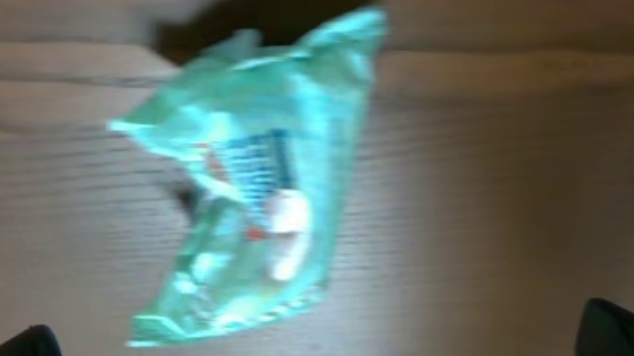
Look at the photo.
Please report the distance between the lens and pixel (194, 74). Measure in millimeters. Around 137 millimeters.
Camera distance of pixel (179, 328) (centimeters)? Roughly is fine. Around 16 centimeters.
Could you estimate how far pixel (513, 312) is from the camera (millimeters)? Around 241 millimeters.
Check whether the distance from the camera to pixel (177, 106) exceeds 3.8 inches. Yes.
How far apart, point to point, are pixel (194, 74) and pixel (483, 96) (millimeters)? Around 98 millimeters.
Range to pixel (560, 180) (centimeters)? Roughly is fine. Around 20 centimeters.
